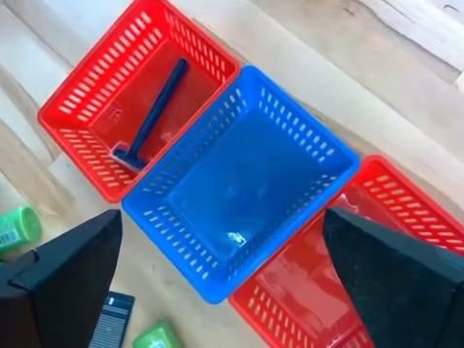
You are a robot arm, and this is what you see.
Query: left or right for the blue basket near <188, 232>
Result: Hmm, left.
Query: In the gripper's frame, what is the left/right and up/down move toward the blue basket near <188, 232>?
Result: The gripper should go 2.3cm to the left and 9.8cm down.
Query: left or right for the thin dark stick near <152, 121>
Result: Hmm, left.
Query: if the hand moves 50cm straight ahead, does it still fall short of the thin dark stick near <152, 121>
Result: no
